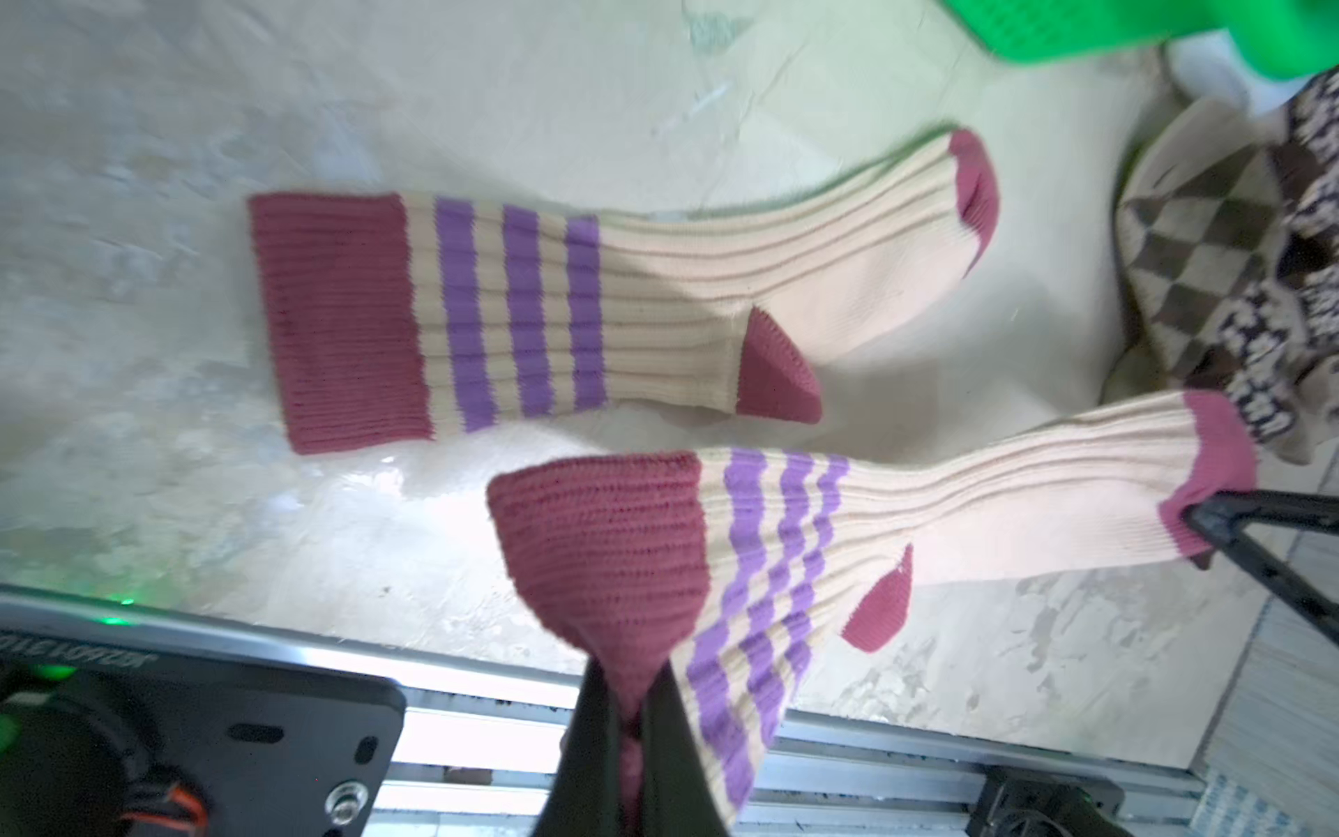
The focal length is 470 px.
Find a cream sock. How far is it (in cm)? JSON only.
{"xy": [453, 315], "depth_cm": 15.8}
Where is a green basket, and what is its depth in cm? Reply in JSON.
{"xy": [1062, 36], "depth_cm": 19.0}
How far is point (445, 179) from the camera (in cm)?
15.4
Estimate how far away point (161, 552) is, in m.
0.14
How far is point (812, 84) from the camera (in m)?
0.20
